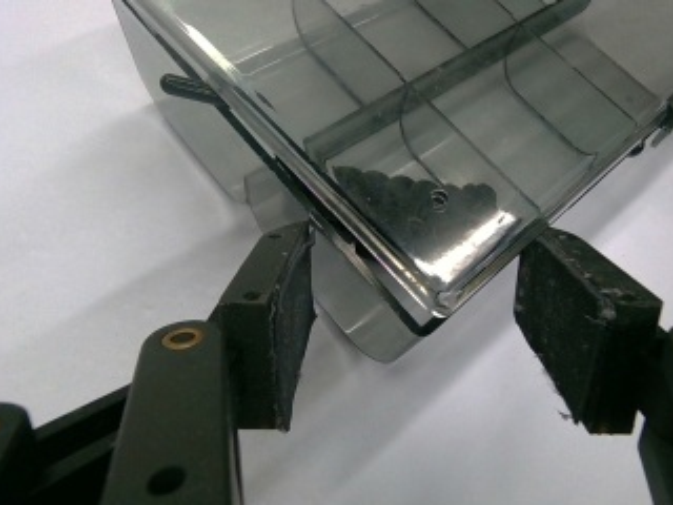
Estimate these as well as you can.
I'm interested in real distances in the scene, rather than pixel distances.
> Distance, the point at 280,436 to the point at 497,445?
The distance is about 0.061 m.
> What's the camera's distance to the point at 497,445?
0.127 m.
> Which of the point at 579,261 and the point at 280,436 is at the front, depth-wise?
The point at 579,261 sits closer.
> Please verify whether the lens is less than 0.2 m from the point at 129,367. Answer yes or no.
yes
